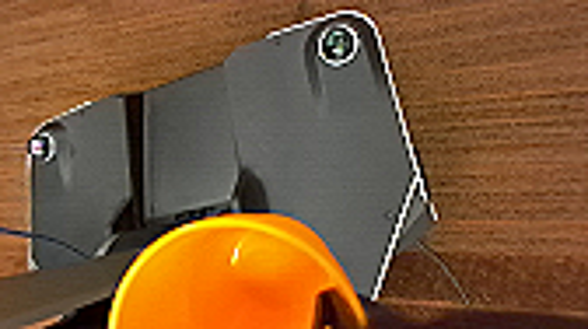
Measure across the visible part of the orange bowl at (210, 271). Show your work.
Physical size ~ 7.3 cm
Endpoints: (127, 271), (341, 271)
Apparent size = 341 - 127 = 214 px
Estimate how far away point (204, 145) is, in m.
0.51
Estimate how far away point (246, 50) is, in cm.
47.2
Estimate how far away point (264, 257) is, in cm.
15.0
